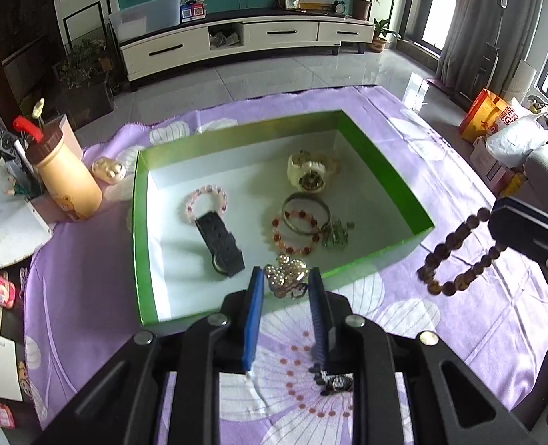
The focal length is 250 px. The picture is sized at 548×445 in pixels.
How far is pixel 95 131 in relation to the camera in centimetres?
115.1

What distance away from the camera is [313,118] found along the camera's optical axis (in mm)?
305

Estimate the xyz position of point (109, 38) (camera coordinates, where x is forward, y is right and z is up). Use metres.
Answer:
(1.005, -1.127, 1.198)

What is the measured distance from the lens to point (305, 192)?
1.009 feet

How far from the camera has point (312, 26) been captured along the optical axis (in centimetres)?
141.3

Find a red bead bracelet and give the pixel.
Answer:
(295,233)

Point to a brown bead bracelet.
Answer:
(458, 253)

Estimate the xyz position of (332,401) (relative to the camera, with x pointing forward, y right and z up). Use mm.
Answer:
(186, 54, -174)

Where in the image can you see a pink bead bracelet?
(205, 207)

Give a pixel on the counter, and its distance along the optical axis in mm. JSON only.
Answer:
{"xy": [465, 318], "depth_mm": 218}

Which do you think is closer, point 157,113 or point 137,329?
point 137,329

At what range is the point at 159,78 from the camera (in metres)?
1.404

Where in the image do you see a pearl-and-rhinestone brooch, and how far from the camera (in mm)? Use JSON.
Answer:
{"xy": [285, 276], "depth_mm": 121}

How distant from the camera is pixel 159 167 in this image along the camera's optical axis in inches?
11.30

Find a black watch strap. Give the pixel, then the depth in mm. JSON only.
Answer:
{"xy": [220, 243], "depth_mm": 213}

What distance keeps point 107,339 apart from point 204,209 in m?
0.204

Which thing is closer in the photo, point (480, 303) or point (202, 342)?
point (202, 342)

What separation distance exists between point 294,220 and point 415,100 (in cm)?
168.9

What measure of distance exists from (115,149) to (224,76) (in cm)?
136.2

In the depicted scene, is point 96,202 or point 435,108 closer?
point 96,202

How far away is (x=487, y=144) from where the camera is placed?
2.731 feet

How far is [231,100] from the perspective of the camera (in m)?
1.249

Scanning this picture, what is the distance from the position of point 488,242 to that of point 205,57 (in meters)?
1.818
